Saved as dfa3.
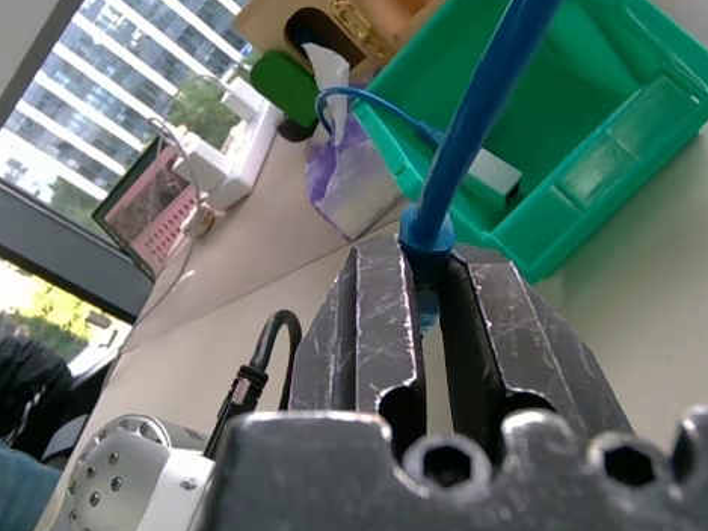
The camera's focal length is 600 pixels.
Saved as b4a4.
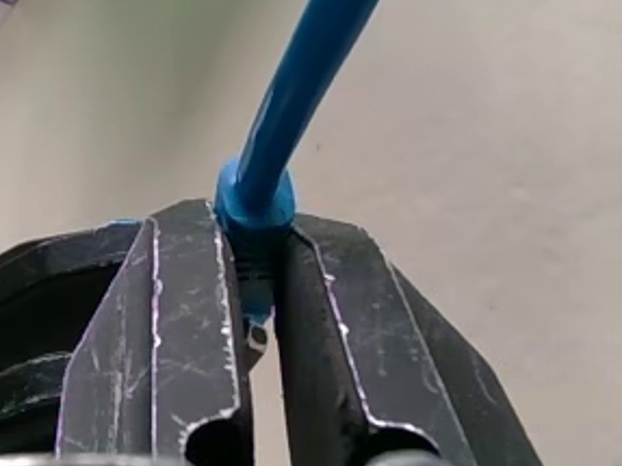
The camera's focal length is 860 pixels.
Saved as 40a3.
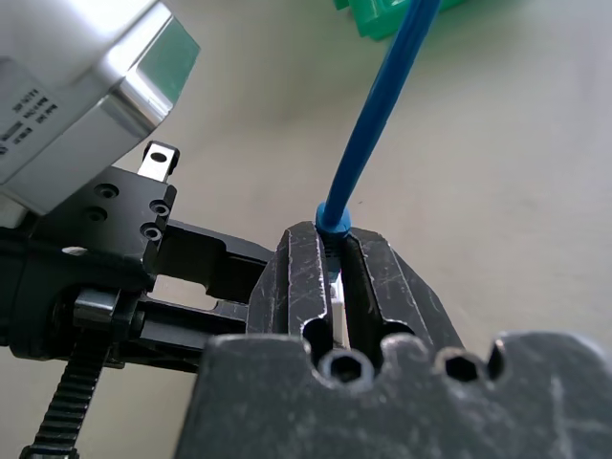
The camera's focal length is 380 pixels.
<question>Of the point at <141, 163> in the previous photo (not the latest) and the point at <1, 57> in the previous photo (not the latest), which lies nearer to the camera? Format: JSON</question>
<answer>{"value": "point at <141, 163> in the previous photo (not the latest)"}</answer>
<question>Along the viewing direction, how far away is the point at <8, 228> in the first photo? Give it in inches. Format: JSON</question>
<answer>{"value_in": 38.5}</answer>
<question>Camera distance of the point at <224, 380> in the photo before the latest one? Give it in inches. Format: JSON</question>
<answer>{"value_in": 2.6}</answer>
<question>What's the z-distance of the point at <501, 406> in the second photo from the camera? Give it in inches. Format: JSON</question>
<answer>{"value_in": 2.8}</answer>
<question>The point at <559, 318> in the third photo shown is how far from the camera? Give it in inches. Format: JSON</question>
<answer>{"value_in": 4.6}</answer>
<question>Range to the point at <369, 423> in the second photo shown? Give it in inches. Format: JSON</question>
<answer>{"value_in": 2.6}</answer>
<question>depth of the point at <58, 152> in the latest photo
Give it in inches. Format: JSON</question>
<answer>{"value_in": 2.7}</answer>
